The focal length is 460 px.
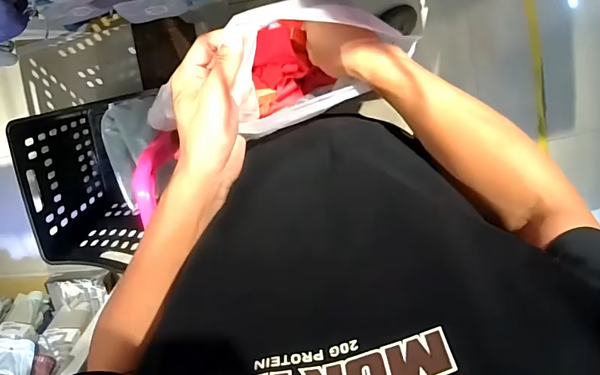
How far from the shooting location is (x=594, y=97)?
1.604 metres

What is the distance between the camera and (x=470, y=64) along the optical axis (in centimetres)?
145.5

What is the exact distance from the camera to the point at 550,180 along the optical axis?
0.349 meters

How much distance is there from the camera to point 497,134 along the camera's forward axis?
0.378 meters

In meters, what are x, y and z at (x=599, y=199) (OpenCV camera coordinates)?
(1.336, 0.082, 1.721)

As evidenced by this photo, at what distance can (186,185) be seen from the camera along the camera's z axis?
0.361 m

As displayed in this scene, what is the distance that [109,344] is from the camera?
377 mm

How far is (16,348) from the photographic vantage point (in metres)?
0.987

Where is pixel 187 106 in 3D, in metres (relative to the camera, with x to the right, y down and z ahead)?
(-0.091, -0.066, 0.359)

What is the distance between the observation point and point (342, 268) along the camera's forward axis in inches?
11.73

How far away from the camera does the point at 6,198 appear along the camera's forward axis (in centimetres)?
163.5
